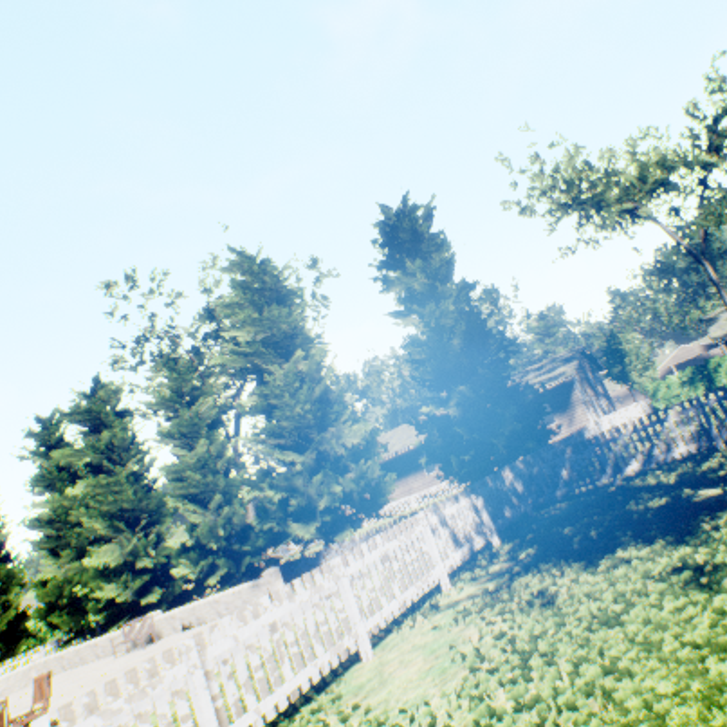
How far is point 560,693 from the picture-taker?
474cm

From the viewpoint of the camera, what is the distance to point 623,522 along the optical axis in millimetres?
9536

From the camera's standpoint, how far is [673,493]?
10308 mm

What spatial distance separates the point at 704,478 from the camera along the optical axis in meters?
10.3

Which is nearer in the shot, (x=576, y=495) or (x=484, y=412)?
(x=576, y=495)

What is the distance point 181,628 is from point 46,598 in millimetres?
10099

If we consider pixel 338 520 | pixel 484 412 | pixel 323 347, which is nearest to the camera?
pixel 484 412

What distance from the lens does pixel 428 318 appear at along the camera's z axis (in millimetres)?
20502

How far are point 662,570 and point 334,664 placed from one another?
4.36m

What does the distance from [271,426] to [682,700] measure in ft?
65.4

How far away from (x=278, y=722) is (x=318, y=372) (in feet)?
57.2

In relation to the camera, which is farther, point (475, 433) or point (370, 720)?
point (475, 433)

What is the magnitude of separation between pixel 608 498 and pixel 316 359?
14169 millimetres

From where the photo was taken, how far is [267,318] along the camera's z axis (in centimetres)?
2331

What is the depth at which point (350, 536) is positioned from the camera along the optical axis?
20663 millimetres

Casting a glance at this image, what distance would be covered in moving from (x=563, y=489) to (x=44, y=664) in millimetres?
24872

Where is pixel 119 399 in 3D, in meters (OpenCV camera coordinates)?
(-11.65, 1.71, 29.75)

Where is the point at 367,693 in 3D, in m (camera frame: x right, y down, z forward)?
(0.09, 3.85, 6.92)

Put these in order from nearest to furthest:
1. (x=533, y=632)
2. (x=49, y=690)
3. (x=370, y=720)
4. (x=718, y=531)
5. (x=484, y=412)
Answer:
(x=370, y=720) → (x=533, y=632) → (x=718, y=531) → (x=49, y=690) → (x=484, y=412)

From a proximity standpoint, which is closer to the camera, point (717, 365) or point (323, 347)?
point (323, 347)

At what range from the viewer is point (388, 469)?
45.8 metres

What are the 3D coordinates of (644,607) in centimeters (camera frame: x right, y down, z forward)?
(286, 246, 562)

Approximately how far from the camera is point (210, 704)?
6254 millimetres
